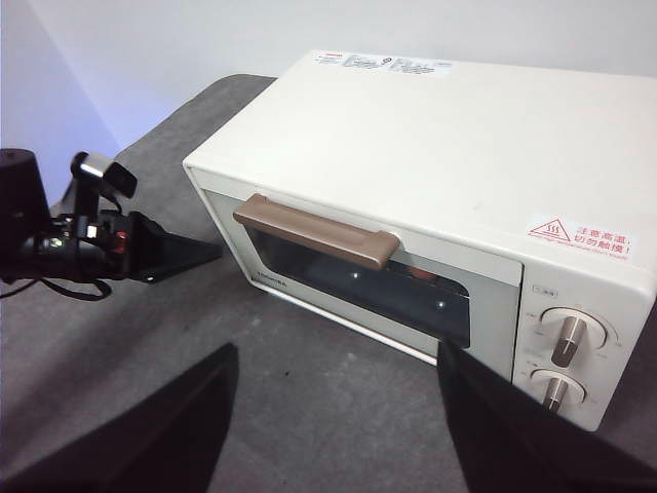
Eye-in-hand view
Query: Which of the surface at column 115, row 69 or the surface at column 25, row 425 is the shorter distance from the camera?
Result: surface at column 25, row 425
Query: Is the surface at column 217, row 95 nearer to the camera than the surface at column 322, row 128, or the other way round?
Result: surface at column 322, row 128
Query: Give me the depth of the surface at column 199, row 357. In centimeters, please. Just the number.
Result: 50.6
Query: Give me the depth of the surface at column 298, row 423. In centimeters, please. Just the number.
Result: 43.3
